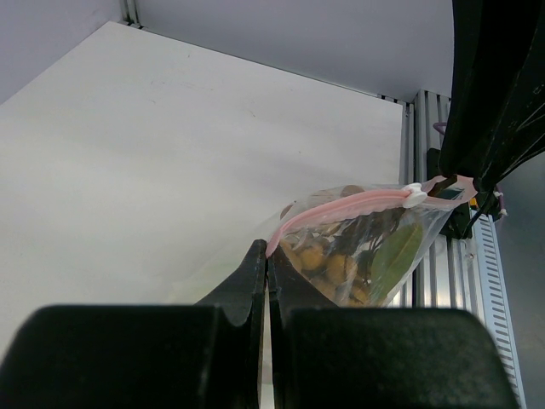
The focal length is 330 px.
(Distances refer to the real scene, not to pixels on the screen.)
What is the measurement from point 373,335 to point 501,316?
55.7cm

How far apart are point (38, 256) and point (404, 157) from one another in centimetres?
61.8

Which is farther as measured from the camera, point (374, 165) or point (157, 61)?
point (157, 61)

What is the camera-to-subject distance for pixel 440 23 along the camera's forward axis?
26.22 inches

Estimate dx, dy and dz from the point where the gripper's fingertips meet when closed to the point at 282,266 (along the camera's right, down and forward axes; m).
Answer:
(0.005, 0.000, -0.038)

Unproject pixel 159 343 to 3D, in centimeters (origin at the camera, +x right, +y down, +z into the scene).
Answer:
(-1.1, 1.3, 3.1)

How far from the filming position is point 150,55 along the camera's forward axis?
0.71 m

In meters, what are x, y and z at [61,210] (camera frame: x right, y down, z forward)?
(-0.299, 0.003, 0.464)

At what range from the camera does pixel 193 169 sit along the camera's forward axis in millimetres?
544

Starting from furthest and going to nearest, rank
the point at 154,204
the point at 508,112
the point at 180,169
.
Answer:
the point at 180,169 > the point at 154,204 > the point at 508,112

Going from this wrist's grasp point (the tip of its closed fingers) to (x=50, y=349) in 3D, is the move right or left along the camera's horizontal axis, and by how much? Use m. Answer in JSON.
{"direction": "left", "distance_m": 0.019}

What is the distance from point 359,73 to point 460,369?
850 millimetres

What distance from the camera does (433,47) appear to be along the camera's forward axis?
0.70 m

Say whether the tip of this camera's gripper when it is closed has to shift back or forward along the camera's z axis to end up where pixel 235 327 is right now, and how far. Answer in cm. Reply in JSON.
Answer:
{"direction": "back", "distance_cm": 10.7}

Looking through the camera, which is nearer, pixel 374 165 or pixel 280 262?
pixel 280 262

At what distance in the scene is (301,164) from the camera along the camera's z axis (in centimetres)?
58.7

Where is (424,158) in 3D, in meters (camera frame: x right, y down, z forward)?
(0.288, -0.093, 0.632)

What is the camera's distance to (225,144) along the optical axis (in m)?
0.59

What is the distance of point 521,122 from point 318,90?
0.58 meters

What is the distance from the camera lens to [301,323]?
0.04 m

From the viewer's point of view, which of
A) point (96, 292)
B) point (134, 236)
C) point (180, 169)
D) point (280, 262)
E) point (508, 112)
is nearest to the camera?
point (280, 262)

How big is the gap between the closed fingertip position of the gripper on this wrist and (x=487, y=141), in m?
0.16

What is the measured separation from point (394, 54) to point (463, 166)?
2.056ft

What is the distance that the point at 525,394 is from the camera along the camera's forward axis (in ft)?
1.35

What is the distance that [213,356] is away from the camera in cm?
3.3

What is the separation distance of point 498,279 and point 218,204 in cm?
44.6

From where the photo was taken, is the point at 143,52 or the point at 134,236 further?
the point at 143,52
